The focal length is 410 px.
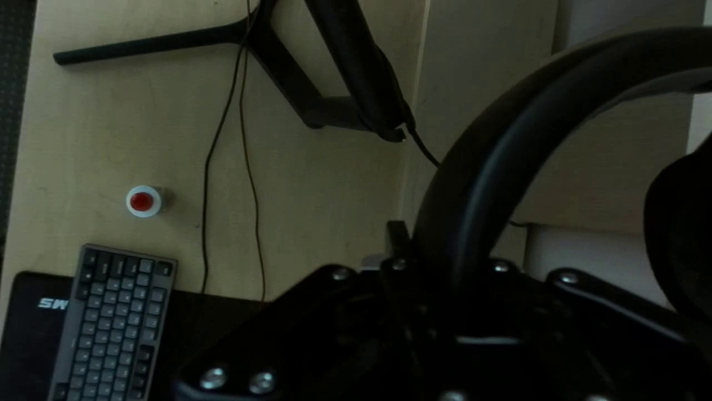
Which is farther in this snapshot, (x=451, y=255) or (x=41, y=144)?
(x=41, y=144)

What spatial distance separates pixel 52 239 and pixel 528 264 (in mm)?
769

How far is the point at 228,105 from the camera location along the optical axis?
2.090 feet

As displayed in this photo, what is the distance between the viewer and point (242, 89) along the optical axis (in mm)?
642

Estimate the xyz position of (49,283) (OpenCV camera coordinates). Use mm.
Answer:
(-436, 116, 580)

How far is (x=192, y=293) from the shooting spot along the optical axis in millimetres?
627

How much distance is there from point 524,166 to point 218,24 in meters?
0.64

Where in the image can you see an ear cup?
[684,239]

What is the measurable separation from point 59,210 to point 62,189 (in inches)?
1.16

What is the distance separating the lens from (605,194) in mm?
585

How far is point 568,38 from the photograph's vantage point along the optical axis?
745 millimetres

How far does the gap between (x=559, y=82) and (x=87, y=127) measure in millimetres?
653

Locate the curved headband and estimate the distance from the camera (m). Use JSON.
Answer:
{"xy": [500, 151], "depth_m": 0.114}

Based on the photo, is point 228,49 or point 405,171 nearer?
point 228,49

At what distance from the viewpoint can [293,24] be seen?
2.166ft

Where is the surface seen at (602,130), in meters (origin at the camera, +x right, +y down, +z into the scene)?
(0.361, -0.105, 0.600)

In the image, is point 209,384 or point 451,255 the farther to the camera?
point 451,255

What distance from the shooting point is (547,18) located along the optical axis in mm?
751

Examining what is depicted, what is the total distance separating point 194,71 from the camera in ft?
2.05
